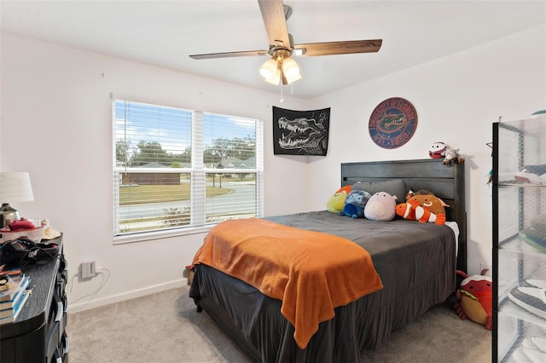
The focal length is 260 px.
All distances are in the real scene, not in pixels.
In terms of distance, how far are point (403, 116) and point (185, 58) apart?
259cm

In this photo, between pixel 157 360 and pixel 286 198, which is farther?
pixel 286 198

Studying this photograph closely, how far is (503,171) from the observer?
1.50m

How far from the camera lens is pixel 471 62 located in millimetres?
2660

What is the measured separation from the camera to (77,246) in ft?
8.50

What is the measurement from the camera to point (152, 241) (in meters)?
3.02

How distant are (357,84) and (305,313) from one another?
327 cm

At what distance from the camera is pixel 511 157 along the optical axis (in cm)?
149

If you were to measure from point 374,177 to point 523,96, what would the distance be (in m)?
1.59

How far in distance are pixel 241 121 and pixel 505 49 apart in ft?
9.64

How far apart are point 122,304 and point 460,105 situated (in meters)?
4.04

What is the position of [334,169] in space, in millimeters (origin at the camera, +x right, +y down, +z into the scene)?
(950, -190, 4070)

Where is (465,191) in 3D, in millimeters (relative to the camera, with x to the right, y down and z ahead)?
(1958, 100, 2695)

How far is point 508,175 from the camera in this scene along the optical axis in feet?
4.87

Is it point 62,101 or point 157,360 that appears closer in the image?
point 157,360

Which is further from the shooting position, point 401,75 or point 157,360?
point 401,75

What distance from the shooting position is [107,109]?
274 centimetres

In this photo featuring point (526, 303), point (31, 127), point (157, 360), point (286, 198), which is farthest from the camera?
point (286, 198)

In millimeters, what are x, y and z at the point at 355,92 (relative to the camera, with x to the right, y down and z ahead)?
(1164, -1260, 3744)

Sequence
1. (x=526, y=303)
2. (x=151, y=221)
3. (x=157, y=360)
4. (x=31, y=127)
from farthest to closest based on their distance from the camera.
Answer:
(x=151, y=221), (x=31, y=127), (x=157, y=360), (x=526, y=303)

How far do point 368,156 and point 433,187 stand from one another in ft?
3.22

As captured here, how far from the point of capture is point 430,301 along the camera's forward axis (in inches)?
84.6

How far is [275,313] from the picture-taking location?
4.86 feet
